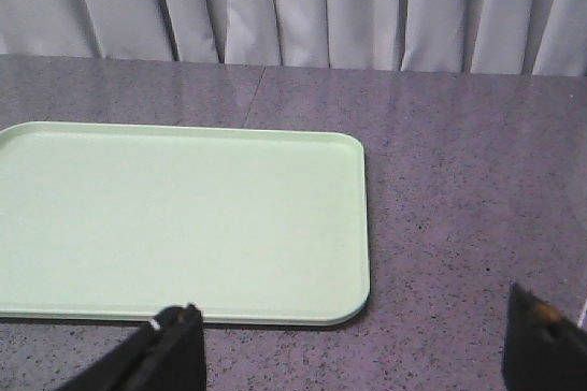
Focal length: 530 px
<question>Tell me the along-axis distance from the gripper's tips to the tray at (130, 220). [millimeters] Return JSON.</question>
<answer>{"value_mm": 318}</answer>
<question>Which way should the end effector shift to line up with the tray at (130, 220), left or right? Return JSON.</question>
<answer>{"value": "left"}</answer>
